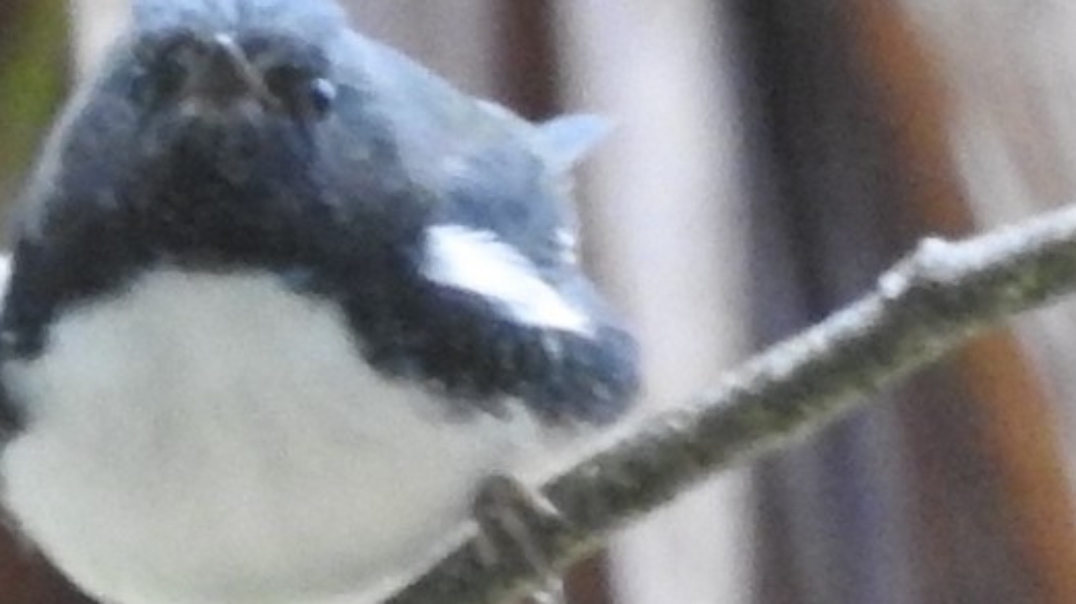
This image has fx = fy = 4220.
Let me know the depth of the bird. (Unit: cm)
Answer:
33.6 cm
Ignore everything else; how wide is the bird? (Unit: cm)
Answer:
5.1 cm
